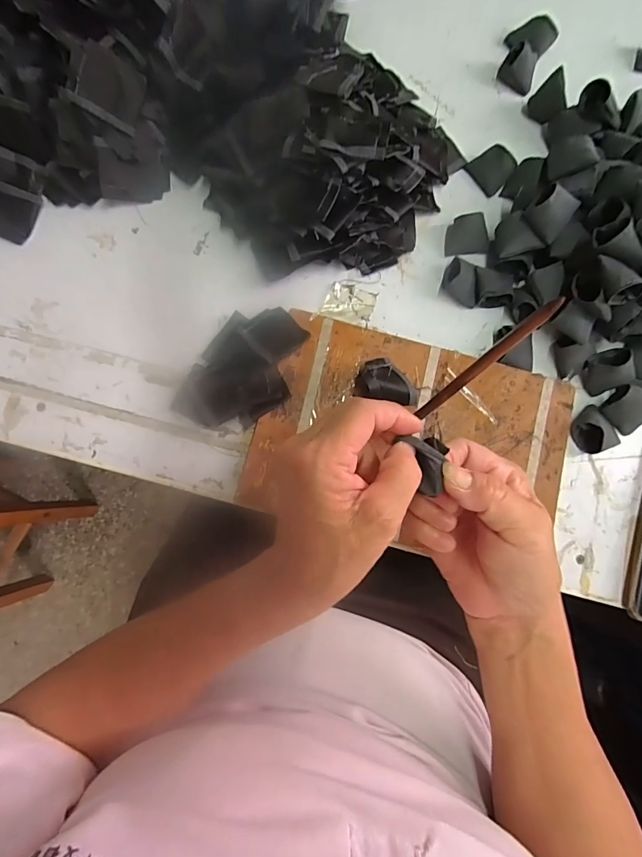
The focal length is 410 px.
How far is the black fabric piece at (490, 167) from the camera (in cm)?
40.5
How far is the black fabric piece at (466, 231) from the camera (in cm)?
39.6
